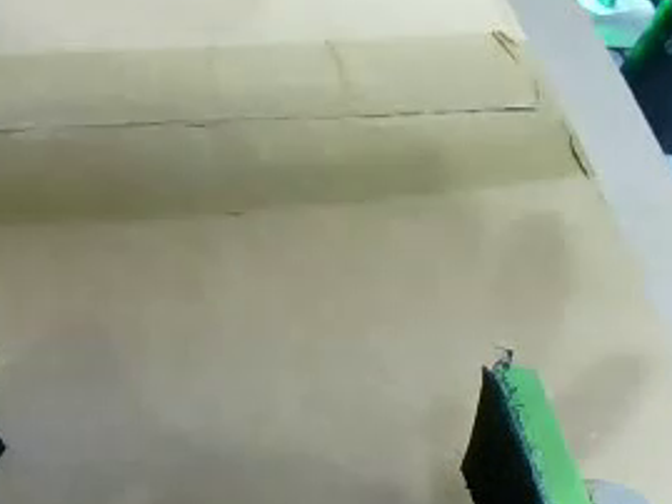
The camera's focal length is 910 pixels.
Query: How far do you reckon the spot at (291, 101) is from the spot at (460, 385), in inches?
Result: 3.0 in.
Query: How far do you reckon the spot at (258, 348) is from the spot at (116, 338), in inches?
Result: 1.1 in.
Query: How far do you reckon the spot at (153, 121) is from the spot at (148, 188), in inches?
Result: 0.7 in.
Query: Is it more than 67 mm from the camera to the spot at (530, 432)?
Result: Yes.
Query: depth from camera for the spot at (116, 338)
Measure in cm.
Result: 16.6 cm.
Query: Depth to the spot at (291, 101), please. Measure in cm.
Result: 21.0 cm.
